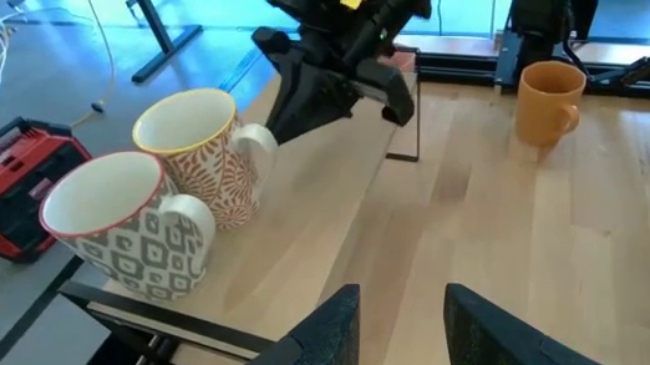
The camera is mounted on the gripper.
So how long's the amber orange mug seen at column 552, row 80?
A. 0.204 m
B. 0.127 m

B.

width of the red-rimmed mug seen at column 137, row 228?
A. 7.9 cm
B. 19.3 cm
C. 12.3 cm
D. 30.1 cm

A.

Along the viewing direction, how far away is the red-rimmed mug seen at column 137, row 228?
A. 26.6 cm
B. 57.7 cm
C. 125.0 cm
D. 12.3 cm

A.

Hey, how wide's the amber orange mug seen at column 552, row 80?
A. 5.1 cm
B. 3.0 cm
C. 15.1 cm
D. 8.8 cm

D.

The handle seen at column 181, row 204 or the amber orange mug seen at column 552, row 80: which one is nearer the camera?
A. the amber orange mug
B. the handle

B.

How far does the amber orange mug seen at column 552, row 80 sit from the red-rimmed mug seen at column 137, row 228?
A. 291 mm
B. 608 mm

B.

